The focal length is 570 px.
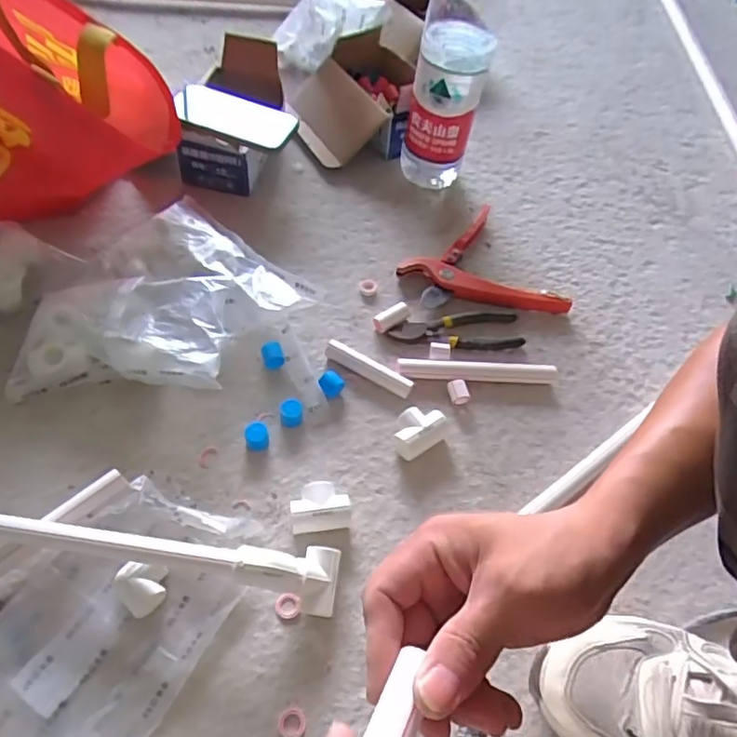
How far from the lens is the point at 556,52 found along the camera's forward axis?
1.121 metres

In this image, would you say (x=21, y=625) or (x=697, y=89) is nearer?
(x=21, y=625)

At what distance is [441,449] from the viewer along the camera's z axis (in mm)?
588

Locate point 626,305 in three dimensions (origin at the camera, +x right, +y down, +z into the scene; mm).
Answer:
(331, -80, 731)

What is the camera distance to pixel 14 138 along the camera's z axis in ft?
2.172

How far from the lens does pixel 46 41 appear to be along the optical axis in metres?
0.684

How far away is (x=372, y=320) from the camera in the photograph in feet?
2.193

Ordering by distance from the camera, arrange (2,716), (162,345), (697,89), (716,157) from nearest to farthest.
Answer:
(2,716) < (162,345) < (716,157) < (697,89)

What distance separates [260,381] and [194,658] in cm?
27.1

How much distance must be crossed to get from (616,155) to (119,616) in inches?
37.13

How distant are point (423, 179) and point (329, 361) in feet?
1.139

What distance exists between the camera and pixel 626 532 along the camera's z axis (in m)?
0.294

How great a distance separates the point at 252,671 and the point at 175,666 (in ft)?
0.201

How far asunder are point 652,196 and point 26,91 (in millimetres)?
829

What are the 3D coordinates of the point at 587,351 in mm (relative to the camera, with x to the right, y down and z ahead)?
(263, -21, 686)

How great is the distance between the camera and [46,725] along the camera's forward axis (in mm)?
427

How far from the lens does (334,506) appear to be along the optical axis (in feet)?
1.732

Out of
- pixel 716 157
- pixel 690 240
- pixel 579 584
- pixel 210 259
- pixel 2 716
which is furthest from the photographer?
pixel 716 157

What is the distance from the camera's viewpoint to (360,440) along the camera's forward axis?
1.936 feet

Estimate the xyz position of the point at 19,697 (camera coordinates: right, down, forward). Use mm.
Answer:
(-265, 250, 434)

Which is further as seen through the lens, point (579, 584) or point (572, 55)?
point (572, 55)

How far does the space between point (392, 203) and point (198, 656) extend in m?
0.603

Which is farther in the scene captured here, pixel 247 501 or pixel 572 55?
pixel 572 55
